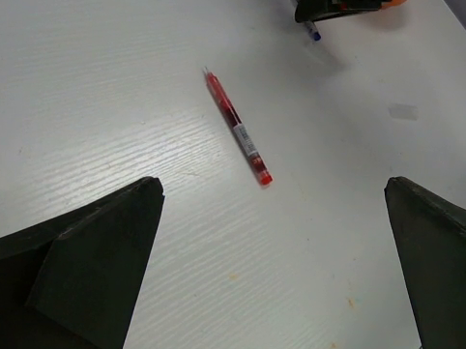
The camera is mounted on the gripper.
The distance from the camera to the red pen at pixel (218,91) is 344 mm.
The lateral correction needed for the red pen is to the left.
